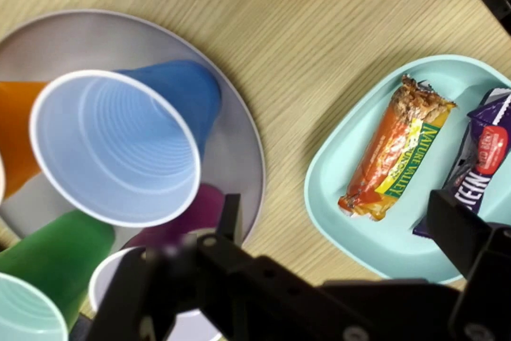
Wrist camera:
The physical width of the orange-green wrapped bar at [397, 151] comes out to 1.7 inches.
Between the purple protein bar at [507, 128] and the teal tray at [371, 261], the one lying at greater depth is the teal tray.
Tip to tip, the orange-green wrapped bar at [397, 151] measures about 4.6 inches.
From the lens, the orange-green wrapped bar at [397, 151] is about 10.9 inches away.
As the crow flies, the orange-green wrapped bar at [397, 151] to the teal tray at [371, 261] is 4.7 inches.
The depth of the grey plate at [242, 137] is 12.0 inches.
